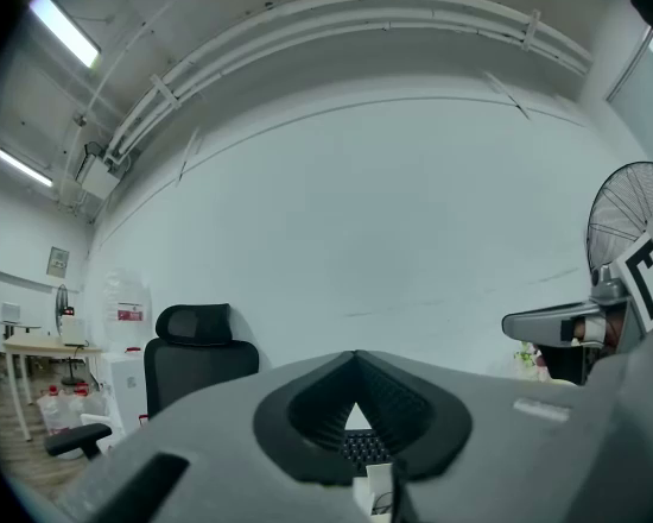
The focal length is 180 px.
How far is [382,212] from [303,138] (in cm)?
61.2

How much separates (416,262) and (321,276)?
32.6cm

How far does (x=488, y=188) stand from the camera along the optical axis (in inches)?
20.63

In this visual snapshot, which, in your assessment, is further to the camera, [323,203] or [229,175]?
[229,175]

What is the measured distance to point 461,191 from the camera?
0.554 metres

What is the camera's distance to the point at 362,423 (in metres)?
0.372

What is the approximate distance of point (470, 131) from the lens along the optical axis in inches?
23.79

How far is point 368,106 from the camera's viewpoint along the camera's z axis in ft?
2.619

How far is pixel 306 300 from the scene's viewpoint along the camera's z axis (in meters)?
0.613

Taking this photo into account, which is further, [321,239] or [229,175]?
[229,175]

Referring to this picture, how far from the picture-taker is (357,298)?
0.566m

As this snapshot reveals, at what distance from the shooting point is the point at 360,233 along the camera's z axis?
0.621 meters

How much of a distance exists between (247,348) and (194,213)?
0.852 metres

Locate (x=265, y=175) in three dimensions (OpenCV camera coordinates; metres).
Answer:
(-0.309, -0.427, 0.834)

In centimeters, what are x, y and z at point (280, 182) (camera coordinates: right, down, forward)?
(-21.5, -36.5, 79.0)

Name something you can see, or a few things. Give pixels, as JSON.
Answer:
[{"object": "case", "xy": [379, 495]}]

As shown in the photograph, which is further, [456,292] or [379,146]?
[379,146]

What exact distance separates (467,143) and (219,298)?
1.324m
